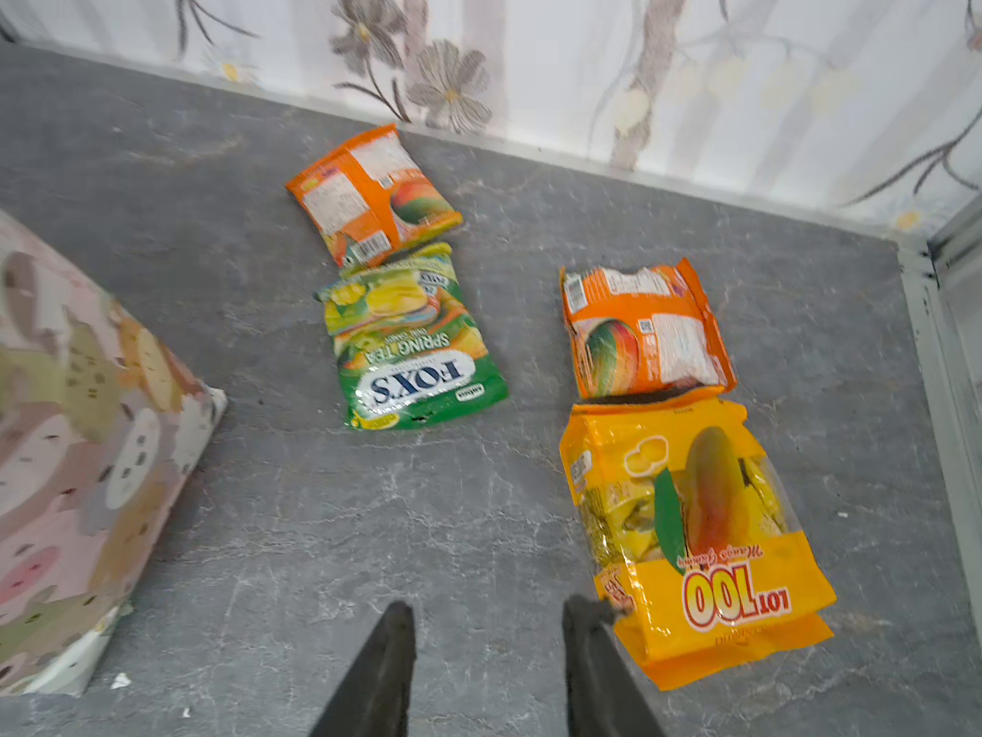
Question: If the robot exchanged the positions of the tea packet seen at 414,345 and the yellow packet seen at 698,535, would the tea packet seen at 414,345 appear on the right or left of the yellow packet seen at 698,535?
Answer: right

Question: Trimming the image from the top edge downward, which of the back packet seen at 371,196 or the crumpled packet seen at 644,331 stays visible longer?
Answer: the crumpled packet

Question: Which would a lidar pulse from the camera bounce back from later: the yellow packet seen at 698,535 or the back packet seen at 371,196?
Answer: the back packet

Question: If a caption for this image read 'the back packet seen at 371,196 is on the left, the yellow packet seen at 698,535 is on the right', would the caption contain an error?
Answer: no

Question: If both were the same real size, which would look smaller in the photo: the yellow packet seen at 698,535 or the back packet seen at 371,196?
Answer: the back packet

Question: If the image were mistakenly rotated 180 degrees, which side of centre would the crumpled packet seen at 644,331 land on, right or left?
Answer: left

